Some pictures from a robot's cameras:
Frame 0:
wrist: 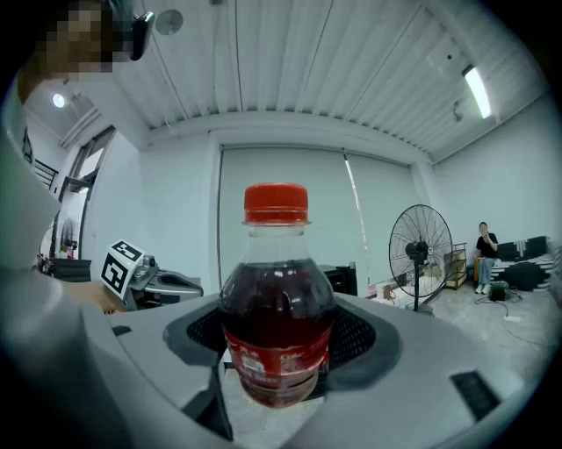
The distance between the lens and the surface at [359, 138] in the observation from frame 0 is 1.53 meters.
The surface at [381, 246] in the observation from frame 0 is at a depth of 1.52 meters.
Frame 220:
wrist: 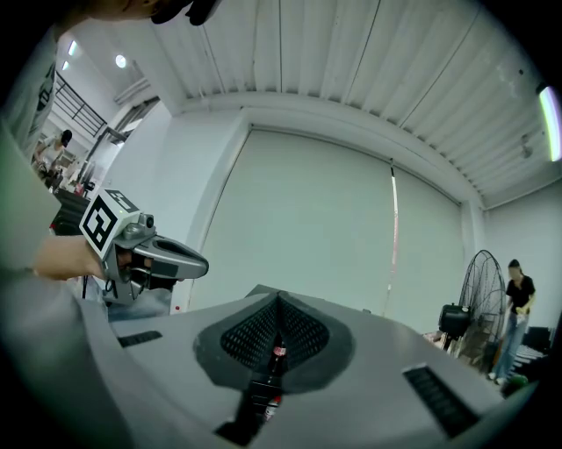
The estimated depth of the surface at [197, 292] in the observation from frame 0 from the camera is 0.20 meters.
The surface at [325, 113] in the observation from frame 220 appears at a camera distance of 1.03 meters.
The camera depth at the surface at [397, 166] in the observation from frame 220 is 1.19 meters.
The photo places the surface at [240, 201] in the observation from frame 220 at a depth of 1.08 meters.
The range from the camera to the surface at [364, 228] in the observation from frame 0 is 1.52 meters.
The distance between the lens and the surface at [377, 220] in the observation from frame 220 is 1.07 meters.
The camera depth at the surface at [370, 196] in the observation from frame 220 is 1.11 meters.
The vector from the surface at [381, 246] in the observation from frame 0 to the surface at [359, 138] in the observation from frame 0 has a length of 1.54 meters.
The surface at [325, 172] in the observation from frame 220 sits 1.15 meters from the camera.
